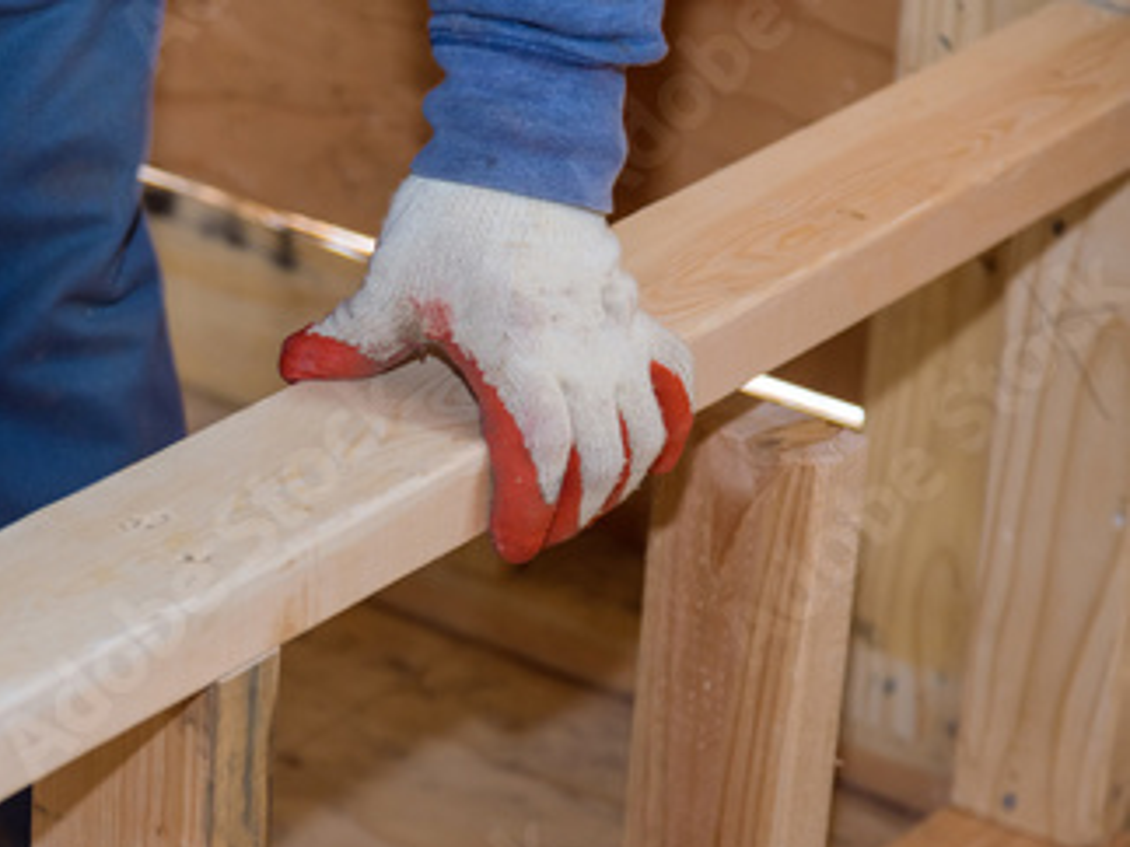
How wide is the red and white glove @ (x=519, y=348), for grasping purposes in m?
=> That'd be about 0.10 meters.
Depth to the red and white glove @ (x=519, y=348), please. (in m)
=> I'd say 1.94 meters.
